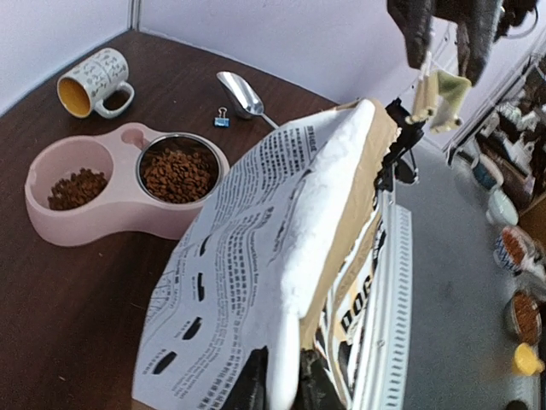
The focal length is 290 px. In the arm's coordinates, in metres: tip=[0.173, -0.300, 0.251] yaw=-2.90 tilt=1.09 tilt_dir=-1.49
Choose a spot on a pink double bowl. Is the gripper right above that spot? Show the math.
Pink double bowl: pixel (124, 207)
Going straight down, the gripper lands at: (218, 384)
Offset right in the image ≈ -0.143 m
Offset up in the image ≈ 0.179 m
Image right, in the arm's axes = (cos(yaw), sin(yaw)) = (cos(-2.90), sin(-2.90)) = (-0.971, -0.239)
Image up, in the arm's axes = (-sin(yaw), cos(yaw)) = (0.239, -0.971)
Move = offset right × image right + offset up × image up = -0.143 × (-0.971, -0.239) + 0.179 × (0.239, -0.971) = (0.182, -0.140) m
Target = tip + move = (0.173, -0.300) + (0.182, -0.140) = (0.355, -0.440) m
Distance to move = √(0.182² + (-0.140)²) = 0.230 m
Lined up (within 0.02 m)? 0.230 ≥ 0.02, so no
